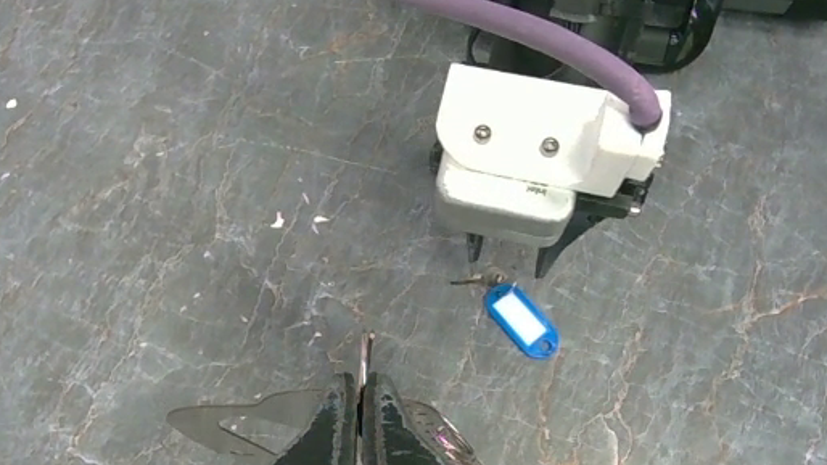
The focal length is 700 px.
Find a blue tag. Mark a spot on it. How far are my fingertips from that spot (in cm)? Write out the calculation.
Where the fingertips would meet: pixel (360, 388), depth ≈ 14.9 cm
Blue tag: pixel (517, 314), depth ≈ 38.6 cm
Ahead = object depth - fingertip depth = 38.6 - 14.9 = 23.7 cm
Right of the fingertips ≈ 8.4 cm
Down from the fingertips ≈ -1.1 cm
Total distance = √(ahead² + right² + down²) = √(23.7² + 8.4² + (-1.1)²) = 25.2 cm
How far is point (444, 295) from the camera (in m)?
0.397
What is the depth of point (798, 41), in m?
0.452
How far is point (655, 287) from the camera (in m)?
0.395
